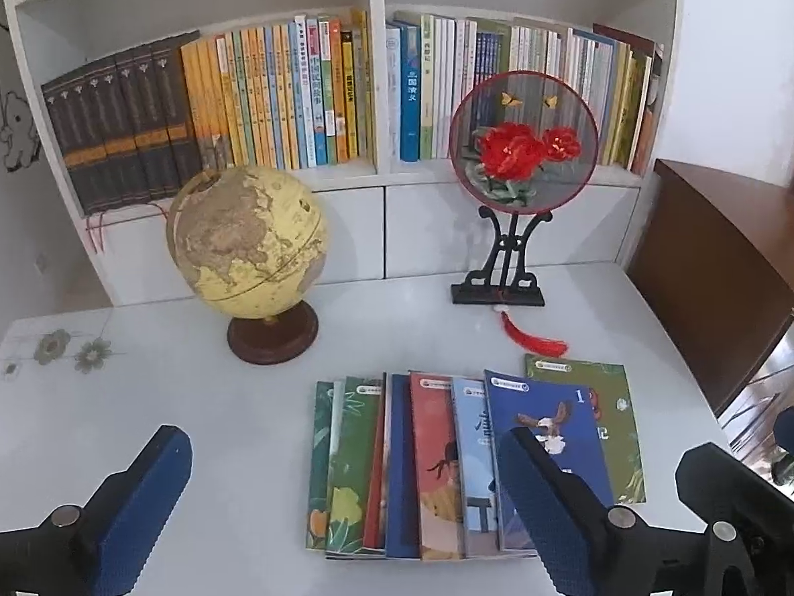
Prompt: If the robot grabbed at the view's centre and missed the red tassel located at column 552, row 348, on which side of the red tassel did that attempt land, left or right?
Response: Left

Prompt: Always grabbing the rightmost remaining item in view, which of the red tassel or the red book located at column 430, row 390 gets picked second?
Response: The red book

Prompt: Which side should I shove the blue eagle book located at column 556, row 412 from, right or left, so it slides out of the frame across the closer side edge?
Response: Left

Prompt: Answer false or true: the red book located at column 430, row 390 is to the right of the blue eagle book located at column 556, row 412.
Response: False

